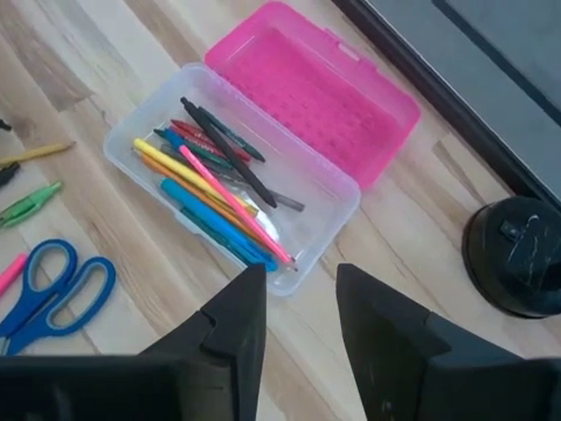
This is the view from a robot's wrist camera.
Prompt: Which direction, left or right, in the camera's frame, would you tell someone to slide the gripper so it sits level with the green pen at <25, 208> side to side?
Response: left

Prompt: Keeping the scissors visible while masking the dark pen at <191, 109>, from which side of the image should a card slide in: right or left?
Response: right

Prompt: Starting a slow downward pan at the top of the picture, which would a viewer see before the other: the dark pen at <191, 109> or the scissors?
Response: the dark pen

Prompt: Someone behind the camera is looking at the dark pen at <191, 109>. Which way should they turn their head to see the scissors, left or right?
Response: left

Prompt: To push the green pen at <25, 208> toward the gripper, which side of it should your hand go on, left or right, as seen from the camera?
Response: left

